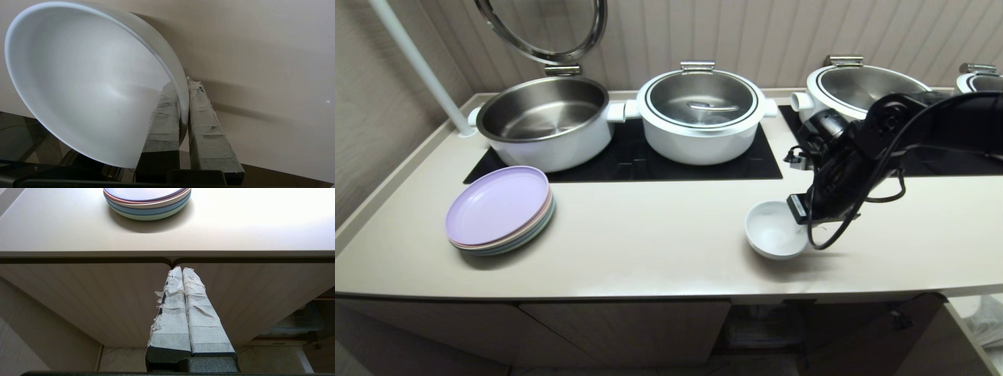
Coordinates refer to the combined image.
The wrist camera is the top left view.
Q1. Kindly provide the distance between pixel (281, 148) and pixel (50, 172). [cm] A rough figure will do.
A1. About 52 centimetres.

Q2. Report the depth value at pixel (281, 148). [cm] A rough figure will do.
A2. Roughly 19 centimetres.

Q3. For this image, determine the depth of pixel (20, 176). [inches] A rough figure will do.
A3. Somewhere near 16 inches.

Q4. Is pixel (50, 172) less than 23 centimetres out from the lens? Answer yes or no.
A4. no

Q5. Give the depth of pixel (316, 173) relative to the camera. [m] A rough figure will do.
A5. 0.20 metres, roughly.

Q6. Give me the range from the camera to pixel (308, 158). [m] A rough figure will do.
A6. The depth is 0.19 metres.

